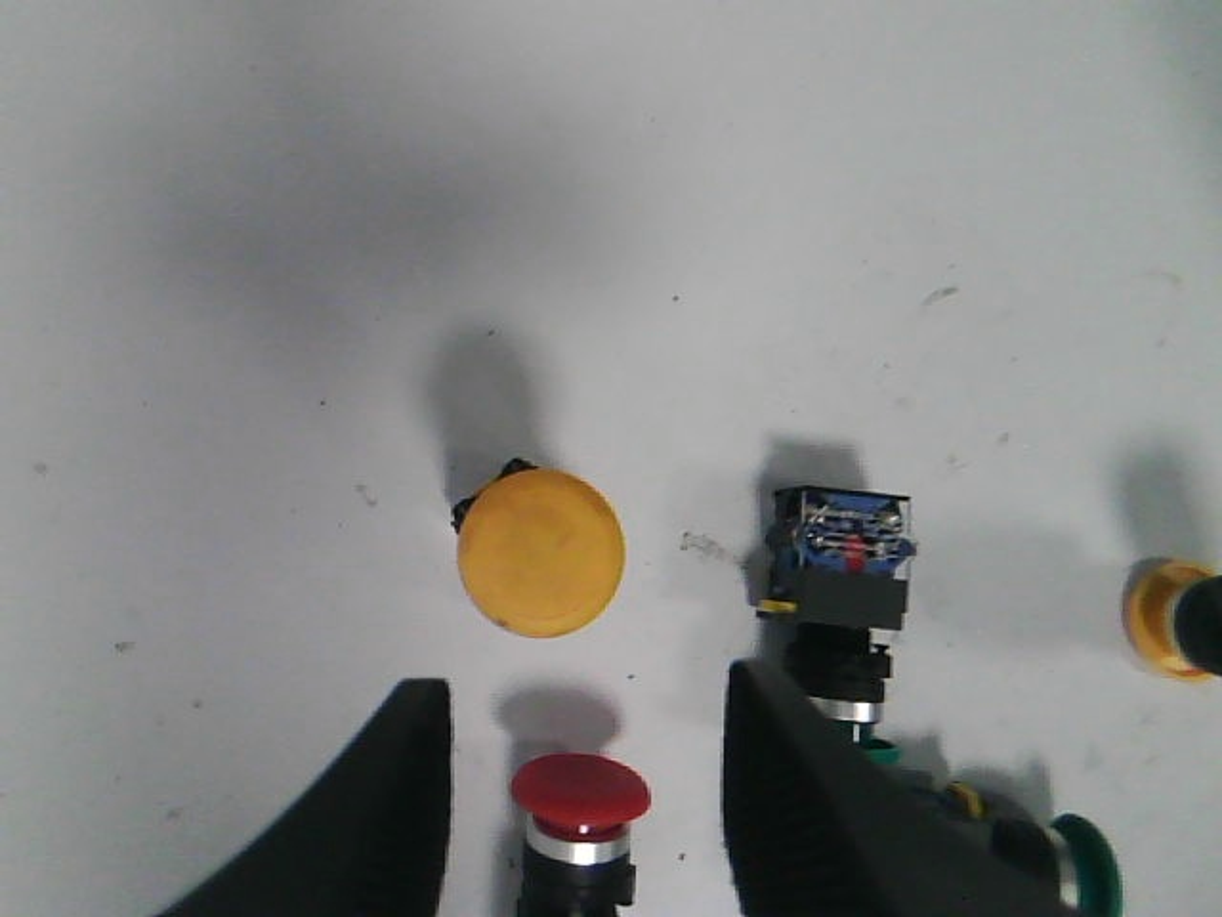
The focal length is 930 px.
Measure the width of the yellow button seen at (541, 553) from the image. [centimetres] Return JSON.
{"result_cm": 4.0}
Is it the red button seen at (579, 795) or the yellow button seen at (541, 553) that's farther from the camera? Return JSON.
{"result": "red button"}
